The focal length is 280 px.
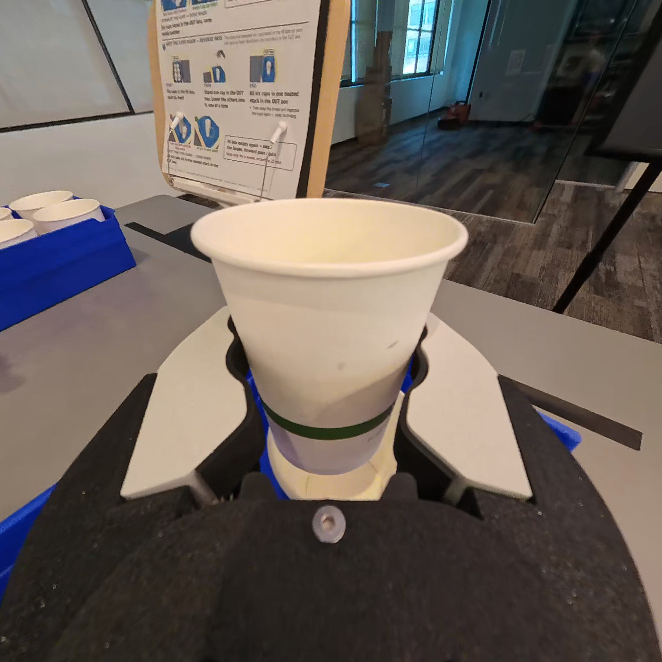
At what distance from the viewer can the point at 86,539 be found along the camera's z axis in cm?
4.9

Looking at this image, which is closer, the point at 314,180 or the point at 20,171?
the point at 314,180

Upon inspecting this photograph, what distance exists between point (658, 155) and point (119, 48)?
348.4 centimetres

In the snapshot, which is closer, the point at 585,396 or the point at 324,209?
the point at 324,209

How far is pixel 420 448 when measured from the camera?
0.219ft

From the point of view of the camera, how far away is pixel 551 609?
1.58 inches

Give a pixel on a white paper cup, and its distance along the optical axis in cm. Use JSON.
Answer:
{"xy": [328, 304], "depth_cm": 6.8}

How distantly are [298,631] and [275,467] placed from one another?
16.4 centimetres

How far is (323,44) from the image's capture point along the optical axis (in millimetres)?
269

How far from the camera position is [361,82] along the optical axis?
4.646 meters

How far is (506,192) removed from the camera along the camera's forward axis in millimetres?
2799

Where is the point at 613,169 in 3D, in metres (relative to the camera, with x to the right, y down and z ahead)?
(3.064, -1.752, 3.012)

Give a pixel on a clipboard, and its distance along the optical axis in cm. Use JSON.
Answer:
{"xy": [324, 107], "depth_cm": 28.9}

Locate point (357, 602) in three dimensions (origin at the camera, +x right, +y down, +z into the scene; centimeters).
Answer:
(0.4, 3.9, 4.0)

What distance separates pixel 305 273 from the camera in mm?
62

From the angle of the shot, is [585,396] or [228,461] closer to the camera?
[228,461]

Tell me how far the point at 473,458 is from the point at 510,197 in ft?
11.088

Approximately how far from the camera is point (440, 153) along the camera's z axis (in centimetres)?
409.5

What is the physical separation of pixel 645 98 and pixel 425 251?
2.661 ft
